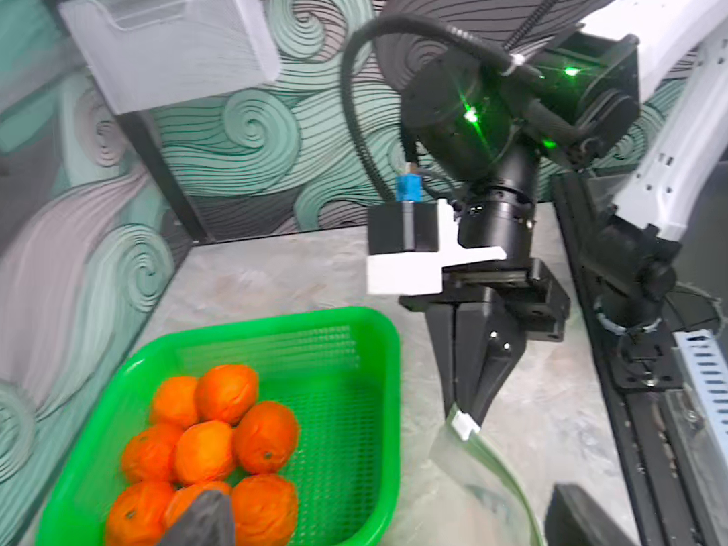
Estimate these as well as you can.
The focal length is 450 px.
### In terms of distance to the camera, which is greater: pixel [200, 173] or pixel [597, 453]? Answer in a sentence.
Out of pixel [200, 173] and pixel [597, 453], the one further from the camera is pixel [200, 173].

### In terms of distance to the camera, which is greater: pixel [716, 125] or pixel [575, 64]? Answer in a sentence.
Out of pixel [716, 125] and pixel [575, 64], the one further from the camera is pixel [716, 125].

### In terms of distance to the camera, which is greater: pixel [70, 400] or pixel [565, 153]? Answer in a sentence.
Out of pixel [70, 400] and pixel [565, 153], the one further from the camera is pixel [70, 400].

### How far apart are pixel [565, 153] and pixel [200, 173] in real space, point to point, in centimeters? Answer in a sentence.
A straight line from pixel [565, 153] to pixel [200, 173] would be 75.6 centimeters long.

